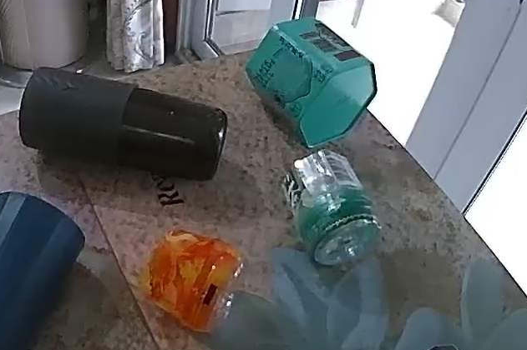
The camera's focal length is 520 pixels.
Locate the orange bottle with one point.
Answer:
(x=194, y=278)
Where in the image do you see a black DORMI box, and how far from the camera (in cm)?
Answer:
Can't see any black DORMI box.
Tell me the width of the green bottle in the real world. Measure in cm.
Answer:
Roughly 6.2 centimeters.
Can you tell how far the teal box is from the camera (cm)?
Answer:
Roughly 44.3 centimeters.
Where in the image can you see the black flask?
Answer:
(x=123, y=132)
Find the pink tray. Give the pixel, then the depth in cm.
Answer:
Not in the image.
